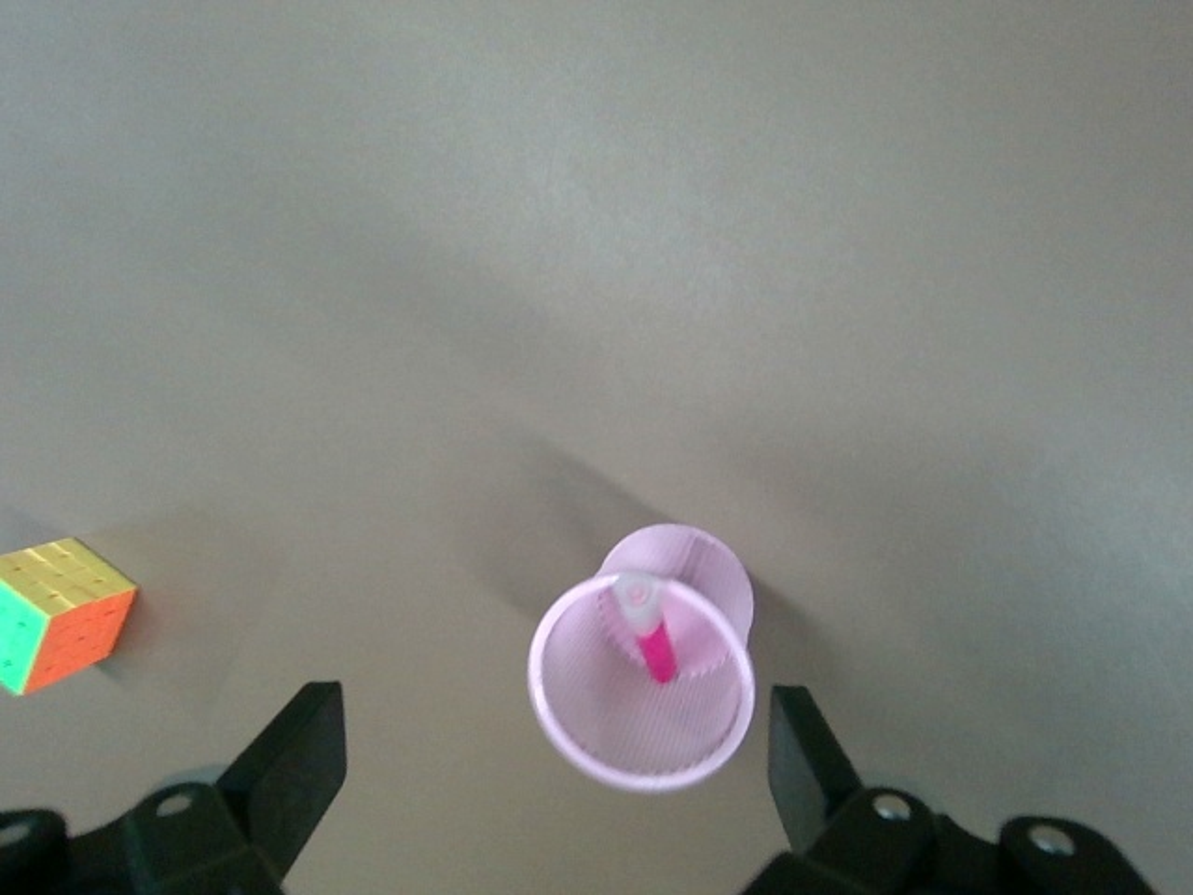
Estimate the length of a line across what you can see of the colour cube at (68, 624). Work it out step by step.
Physical size ≈ 8.6 cm
Edges: (68, 537), (68, 675)
Size in the image = 675 - 537 = 138 px
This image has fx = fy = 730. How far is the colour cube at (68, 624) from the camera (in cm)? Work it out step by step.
Depth = focal length × physical size / size in the image = 730 × 8.6 / 138 = 45.5 cm
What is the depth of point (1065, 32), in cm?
29.2
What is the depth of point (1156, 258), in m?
0.295
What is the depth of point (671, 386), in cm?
35.3
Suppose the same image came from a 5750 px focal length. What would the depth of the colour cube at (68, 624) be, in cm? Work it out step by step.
Depth = focal length × physical size / size in the image = 5750 × 8.6 / 138 = 358.3 cm
